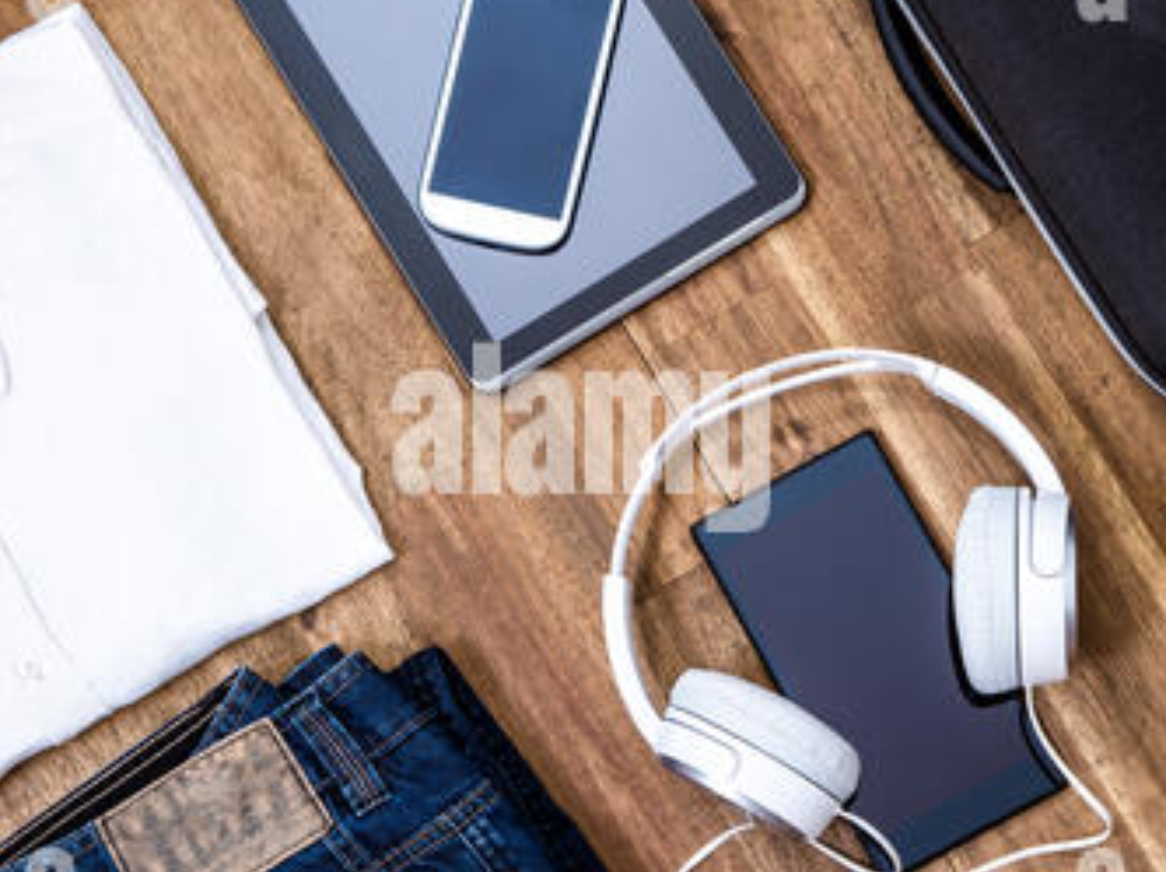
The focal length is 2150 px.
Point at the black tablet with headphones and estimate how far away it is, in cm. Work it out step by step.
Pixel: (877, 649)
Opposite edges: (779, 481), (982, 828)
Span in pixels = sqrt((982 - 779)^2 + (828 - 481)^2) = 402 px
True span: about 18.2 cm
Depth = focal length * true span / span in pixels = 2150 * 18.2 / 402 = 97.3 cm
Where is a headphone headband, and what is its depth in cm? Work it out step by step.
Pixel: (761, 393)
Opposite edges: (604, 586), (950, 369)
Span in pixels = sqrt((950 - 604)^2 + (586 - 369)^2) = 408 px
True span: about 17.6 cm
Depth = focal length * true span / span in pixels = 2150 * 17.6 / 408 = 92.7 cm
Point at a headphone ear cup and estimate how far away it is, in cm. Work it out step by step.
Pixel: (989, 590)
Opposite edges: (989, 695), (992, 488)
Span in pixels = sqrt((992 - 989)^2 + (695 - 488)^2) = 207 px
True span: about 8.7 cm
Depth = focal length * true span / span in pixels = 2150 * 8.7 / 207 = 90.4 cm
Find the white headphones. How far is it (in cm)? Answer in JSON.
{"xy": [982, 604], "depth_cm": 90.5}
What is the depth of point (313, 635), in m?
1.001
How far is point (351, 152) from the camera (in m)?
0.993
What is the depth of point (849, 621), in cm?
97.6
